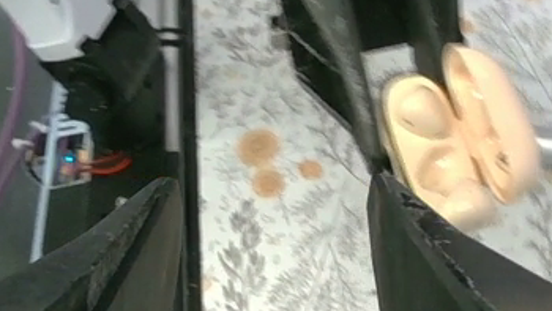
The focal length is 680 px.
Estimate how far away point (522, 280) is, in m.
0.088
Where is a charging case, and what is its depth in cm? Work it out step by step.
Location: (459, 134)
Endpoints: (422, 76), (500, 202)
Size in pixels = sqrt((500 - 422)^2 + (202 - 76)^2) = 148 px
Physical size: about 4.7 cm
Distance = focal length * physical size / size in pixels = 680 * 4.7 / 148 = 21.6 cm
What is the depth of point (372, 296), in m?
0.522
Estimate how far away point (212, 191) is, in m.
0.602
